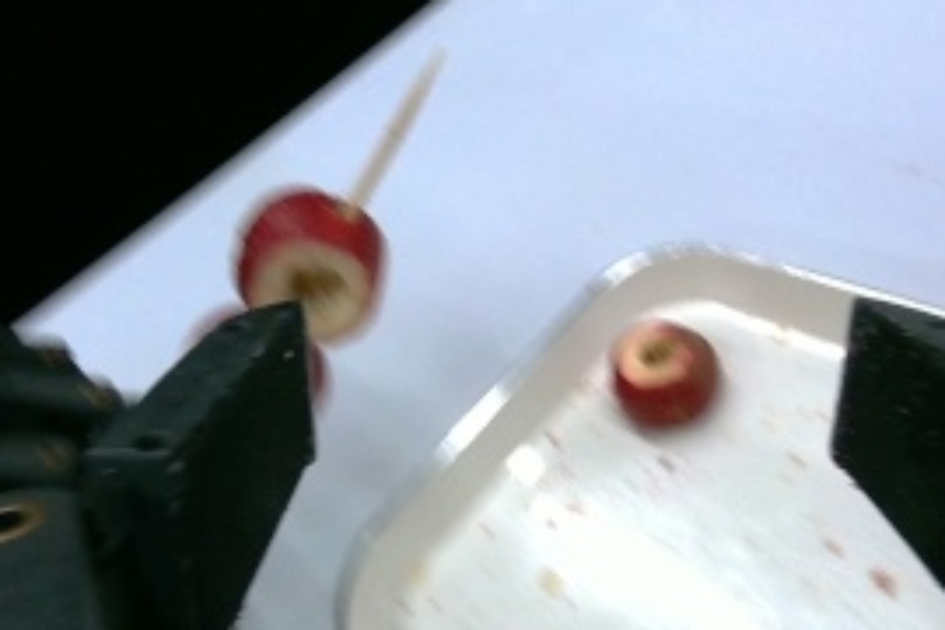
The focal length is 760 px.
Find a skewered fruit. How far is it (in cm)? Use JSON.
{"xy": [309, 257], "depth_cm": 14.8}
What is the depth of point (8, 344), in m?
0.195
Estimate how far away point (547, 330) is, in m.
0.259
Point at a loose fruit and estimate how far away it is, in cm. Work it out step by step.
Location: (666, 369)
Endpoints: (659, 319), (671, 426)
Apparent size = sqrt((671 - 659)^2 + (426 - 319)^2) = 108 px
Physical size ≈ 3.0 cm
Depth = focal length * physical size / apparent size = 760 * 3.0 / 108 = 21.1 cm
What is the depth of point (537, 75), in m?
0.399
